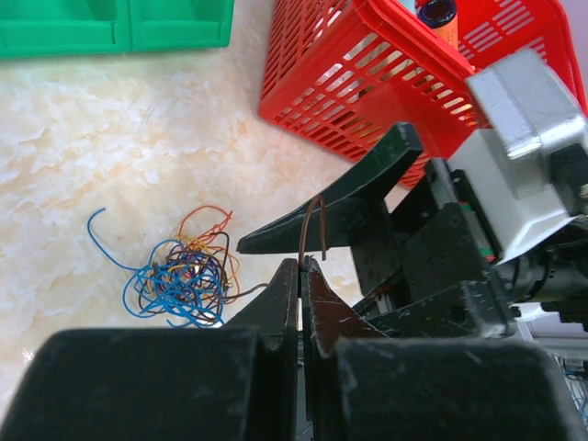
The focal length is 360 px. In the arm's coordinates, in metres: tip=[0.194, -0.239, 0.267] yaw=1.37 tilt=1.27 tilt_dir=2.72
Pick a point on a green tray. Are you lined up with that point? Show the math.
Green tray: pixel (38, 28)
Where the gripper would land if it went straight down: (151, 308)
Offset right in the picture ≈ -0.134 m
Offset up in the picture ≈ 0.222 m
Picture right, in the arm's axes = (cos(yaw), sin(yaw)) = (cos(1.37), sin(1.37)) = (0.199, 0.980)
Picture up, in the arm's axes = (-sin(yaw), cos(yaw)) = (-0.980, 0.199)
Move = offset right × picture right + offset up × picture up = -0.134 × (0.199, 0.980) + 0.222 × (-0.980, 0.199) = (-0.244, -0.087) m
Goal = tip + move = (0.194, -0.239) + (-0.244, -0.087) = (-0.050, -0.326) m
Length of the move = √((-0.244)² + (-0.087)²) = 0.259 m
Lined up (within 0.02 m)? 0.259 ≥ 0.02, so no
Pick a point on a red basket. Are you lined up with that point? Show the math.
Red basket: pixel (356, 68)
Where the gripper would land if it went straight down: (151, 308)
Offset right in the picture ≈ 0.117 m
Offset up in the picture ≈ 0.219 m
Picture right, in the arm's axes = (cos(yaw), sin(yaw)) = (cos(1.37), sin(1.37)) = (0.199, 0.980)
Picture up, in the arm's axes = (-sin(yaw), cos(yaw)) = (-0.980, 0.199)
Move = offset right × picture right + offset up × picture up = 0.117 × (0.199, 0.980) + 0.219 × (-0.980, 0.199) = (-0.191, 0.158) m
Goal = tip + move = (0.194, -0.239) + (-0.191, 0.158) = (0.003, -0.081) m
Length of the move = √((-0.191)² + 0.158²) = 0.248 m
Lined up (within 0.02 m)? 0.248 ≥ 0.02, so no
